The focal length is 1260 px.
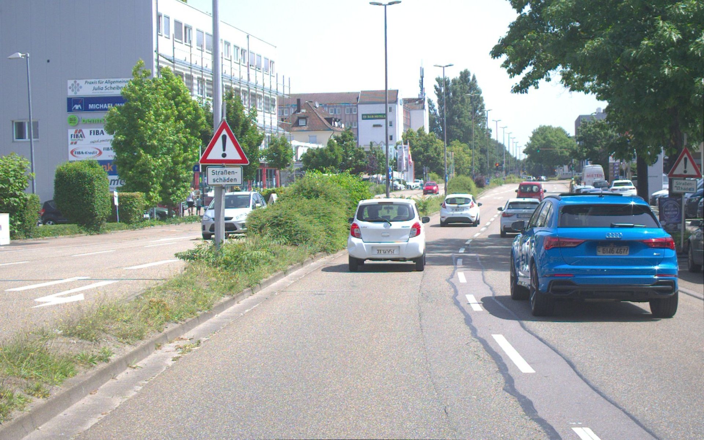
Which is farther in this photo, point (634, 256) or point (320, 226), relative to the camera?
point (320, 226)

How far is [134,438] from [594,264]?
828 cm

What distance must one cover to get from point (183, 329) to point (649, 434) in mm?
6553

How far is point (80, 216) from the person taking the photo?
51.8 meters

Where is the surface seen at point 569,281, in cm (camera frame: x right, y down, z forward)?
(262, 78, 1503)

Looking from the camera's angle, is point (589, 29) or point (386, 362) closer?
point (386, 362)

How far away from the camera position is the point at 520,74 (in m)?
41.3

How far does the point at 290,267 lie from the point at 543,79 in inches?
830

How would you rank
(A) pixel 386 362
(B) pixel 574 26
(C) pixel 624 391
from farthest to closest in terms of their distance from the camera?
(B) pixel 574 26, (A) pixel 386 362, (C) pixel 624 391

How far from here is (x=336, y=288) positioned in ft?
70.8

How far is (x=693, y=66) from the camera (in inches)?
1027

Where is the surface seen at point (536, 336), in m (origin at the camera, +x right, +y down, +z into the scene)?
(2.11, 1.36, 14.17)

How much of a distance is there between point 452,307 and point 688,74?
35.1 feet

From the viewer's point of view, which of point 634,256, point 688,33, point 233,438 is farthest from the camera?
point 688,33

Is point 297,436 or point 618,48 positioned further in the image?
point 618,48

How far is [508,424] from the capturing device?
28.3 ft

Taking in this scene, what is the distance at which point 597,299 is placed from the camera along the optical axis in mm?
15042

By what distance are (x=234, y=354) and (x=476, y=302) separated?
7.00 metres

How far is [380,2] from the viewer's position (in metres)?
58.3

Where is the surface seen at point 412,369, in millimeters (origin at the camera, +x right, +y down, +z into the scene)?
(564, 1375, 11269)

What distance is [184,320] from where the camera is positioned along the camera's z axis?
14.1 m

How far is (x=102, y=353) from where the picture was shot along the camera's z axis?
34.5 feet

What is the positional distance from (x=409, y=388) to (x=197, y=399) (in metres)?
1.71
